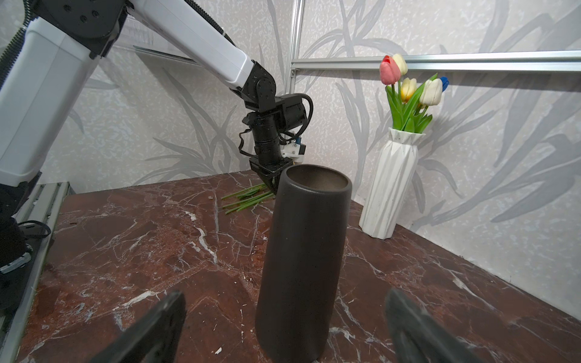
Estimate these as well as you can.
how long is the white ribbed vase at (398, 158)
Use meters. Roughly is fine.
I'd say 0.24 m.

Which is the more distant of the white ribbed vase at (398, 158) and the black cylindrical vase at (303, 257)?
The white ribbed vase is more distant.

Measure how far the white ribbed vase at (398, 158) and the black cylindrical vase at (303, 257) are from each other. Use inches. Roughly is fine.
Best guess: 14 in.

